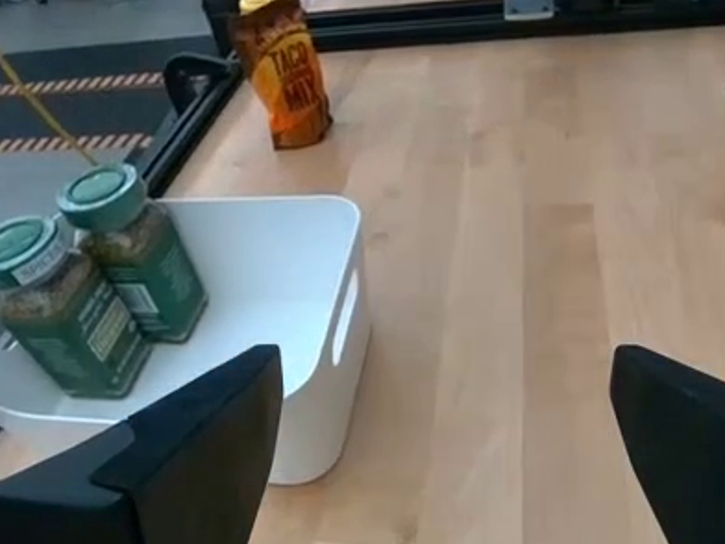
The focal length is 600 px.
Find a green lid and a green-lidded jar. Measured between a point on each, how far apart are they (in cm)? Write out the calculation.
Green lid: pixel (104, 197), depth ~ 31.2 cm
Green-lidded jar: pixel (60, 308), depth ~ 30.0 cm
Difference in the image plane ~ 6.0 cm
Depth difference = 31.2 - 30.0 = 1.2 cm
Straight-line distance = sqrt(difference in the image plane**2 + depth difference**2) = sqrt(6.0**2 + 1.2**2) = 6.1 cm
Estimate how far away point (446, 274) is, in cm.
39.2
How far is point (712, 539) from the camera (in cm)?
7.9
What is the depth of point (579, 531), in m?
0.263
